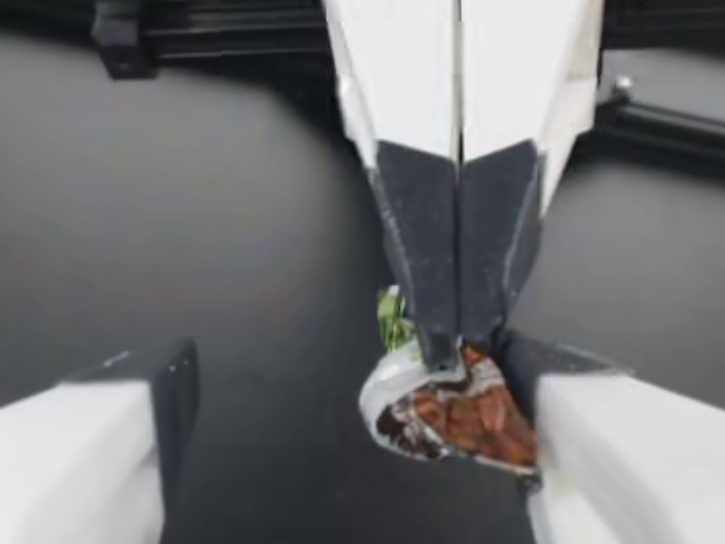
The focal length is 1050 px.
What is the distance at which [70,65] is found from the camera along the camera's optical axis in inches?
22.44

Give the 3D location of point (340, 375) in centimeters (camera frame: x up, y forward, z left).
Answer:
(-4.1, 41.5, 0.9)

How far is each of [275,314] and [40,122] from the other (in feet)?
0.57

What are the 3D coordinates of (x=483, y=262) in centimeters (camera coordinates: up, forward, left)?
(0.1, 13.5, -1.6)

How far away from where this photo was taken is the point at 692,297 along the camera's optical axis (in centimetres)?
48.9

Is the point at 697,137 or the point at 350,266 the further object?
the point at 697,137

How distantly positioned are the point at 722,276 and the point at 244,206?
9.09 inches

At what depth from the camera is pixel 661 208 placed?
544 mm

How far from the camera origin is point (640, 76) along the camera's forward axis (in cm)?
65.4

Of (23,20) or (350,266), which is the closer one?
(350,266)

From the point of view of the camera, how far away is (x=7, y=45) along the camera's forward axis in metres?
0.58

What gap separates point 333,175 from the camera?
52.4 cm

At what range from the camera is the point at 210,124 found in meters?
0.54

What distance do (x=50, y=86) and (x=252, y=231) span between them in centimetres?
15.4

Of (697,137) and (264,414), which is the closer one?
(264,414)

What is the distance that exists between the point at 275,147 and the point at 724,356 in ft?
0.78

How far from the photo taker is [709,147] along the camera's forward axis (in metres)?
0.59

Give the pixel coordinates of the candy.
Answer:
[450, 419]
